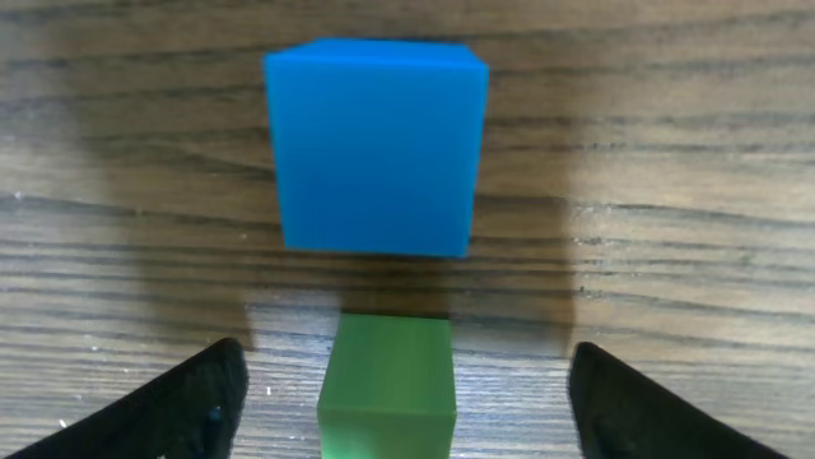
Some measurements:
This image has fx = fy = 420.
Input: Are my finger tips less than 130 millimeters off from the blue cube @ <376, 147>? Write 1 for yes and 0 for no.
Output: 1
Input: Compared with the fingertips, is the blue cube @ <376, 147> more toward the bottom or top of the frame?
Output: top
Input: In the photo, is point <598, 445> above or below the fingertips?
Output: below
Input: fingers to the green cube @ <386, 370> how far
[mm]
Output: 15
